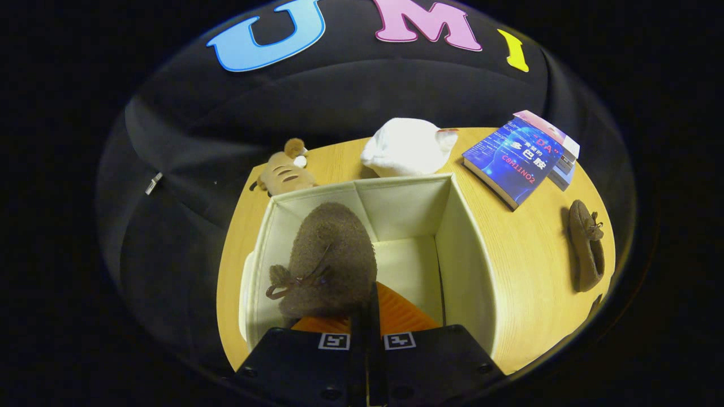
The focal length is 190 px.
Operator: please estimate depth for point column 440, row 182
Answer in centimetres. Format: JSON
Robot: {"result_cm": 16.8}
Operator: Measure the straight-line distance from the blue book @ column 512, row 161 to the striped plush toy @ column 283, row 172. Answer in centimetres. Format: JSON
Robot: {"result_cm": 52.2}
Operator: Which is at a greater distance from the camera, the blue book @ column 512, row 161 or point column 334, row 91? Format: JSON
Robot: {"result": "point column 334, row 91"}
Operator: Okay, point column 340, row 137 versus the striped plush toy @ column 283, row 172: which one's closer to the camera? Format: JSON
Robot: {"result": "striped plush toy @ column 283, row 172"}
